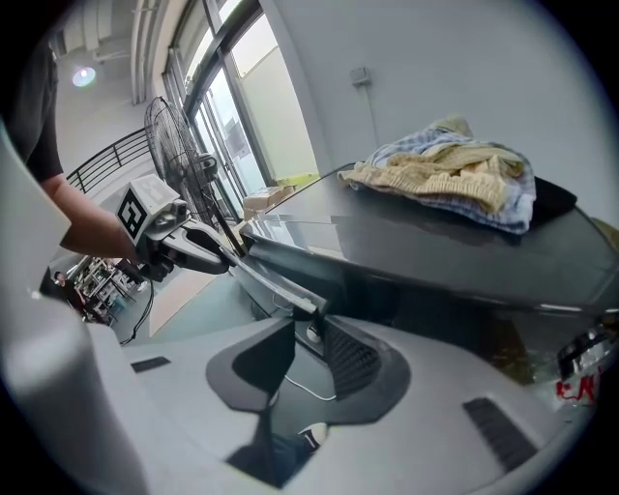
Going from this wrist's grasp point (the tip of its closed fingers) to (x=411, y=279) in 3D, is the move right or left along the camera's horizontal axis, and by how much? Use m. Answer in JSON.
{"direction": "right", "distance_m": 0.065}

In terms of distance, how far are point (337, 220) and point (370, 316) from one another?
10.2 cm

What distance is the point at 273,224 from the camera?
19.9cm

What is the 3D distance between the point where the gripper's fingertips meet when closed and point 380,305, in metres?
0.06

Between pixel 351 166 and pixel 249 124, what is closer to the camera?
pixel 351 166

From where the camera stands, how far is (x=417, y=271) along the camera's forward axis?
7.4 centimetres

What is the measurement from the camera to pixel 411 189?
0.12 m

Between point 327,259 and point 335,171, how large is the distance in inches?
15.00

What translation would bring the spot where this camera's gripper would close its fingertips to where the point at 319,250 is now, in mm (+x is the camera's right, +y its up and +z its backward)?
(14, 49, -20)

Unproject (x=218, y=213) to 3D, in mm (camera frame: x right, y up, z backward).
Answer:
(-470, 167, -643)

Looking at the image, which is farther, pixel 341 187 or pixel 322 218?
pixel 341 187

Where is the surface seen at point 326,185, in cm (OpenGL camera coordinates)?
(3.1, 13.1, -29.5)

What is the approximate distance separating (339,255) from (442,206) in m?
0.11

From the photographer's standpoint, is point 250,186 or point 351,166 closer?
point 351,166

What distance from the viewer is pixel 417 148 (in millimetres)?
151

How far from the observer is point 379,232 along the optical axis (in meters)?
0.12

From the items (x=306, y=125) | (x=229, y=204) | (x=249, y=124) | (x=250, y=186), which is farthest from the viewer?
(x=229, y=204)

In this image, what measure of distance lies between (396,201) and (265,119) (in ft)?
4.66

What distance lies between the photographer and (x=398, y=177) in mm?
126

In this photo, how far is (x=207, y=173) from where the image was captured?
53.4cm

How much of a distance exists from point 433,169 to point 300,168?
1.20 meters

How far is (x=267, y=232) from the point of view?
0.18 meters

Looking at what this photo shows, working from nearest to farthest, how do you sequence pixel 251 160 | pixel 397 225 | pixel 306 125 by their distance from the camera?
1. pixel 397 225
2. pixel 306 125
3. pixel 251 160

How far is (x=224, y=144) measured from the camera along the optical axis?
1.42 meters

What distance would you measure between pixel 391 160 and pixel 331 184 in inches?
6.16

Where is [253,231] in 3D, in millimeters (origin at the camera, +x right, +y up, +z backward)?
(-84, 22, -201)

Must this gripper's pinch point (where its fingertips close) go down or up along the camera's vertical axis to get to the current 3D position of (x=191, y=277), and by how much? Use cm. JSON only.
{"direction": "down", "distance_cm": 38.4}
